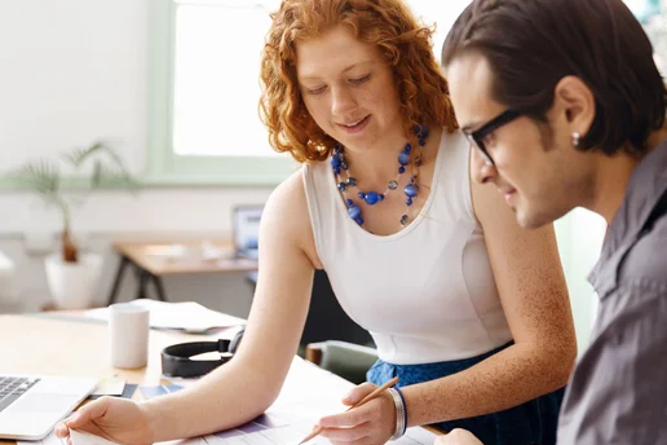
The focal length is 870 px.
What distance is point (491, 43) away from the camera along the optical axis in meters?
0.80

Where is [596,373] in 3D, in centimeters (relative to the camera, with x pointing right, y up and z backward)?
(23, -13, -75)

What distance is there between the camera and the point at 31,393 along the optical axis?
1.43 m

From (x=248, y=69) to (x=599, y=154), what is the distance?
3914mm

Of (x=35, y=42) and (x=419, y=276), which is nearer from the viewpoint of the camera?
(x=419, y=276)

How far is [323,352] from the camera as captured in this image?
2023 millimetres

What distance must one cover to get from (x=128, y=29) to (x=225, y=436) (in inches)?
129

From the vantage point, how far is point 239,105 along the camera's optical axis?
461cm

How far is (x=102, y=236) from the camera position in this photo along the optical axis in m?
4.32

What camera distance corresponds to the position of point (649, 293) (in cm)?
72

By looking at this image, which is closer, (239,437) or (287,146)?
(239,437)

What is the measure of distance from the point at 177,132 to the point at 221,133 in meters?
0.25

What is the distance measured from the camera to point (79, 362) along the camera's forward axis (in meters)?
1.66

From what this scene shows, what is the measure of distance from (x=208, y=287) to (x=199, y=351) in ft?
9.32

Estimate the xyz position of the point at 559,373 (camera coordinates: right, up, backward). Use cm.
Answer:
(35, -24, -137)

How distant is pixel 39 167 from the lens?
13.5ft

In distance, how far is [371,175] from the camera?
155 centimetres

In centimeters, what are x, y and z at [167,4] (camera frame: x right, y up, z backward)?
(-82, 107, -428)

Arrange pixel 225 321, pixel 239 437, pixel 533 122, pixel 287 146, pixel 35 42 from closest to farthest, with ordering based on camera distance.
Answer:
pixel 533 122 < pixel 239 437 < pixel 287 146 < pixel 225 321 < pixel 35 42

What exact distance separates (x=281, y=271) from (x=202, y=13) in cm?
322

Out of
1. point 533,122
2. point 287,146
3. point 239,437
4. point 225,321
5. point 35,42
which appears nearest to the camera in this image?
point 533,122

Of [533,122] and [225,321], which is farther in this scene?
[225,321]

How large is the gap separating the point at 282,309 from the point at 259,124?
11.0ft
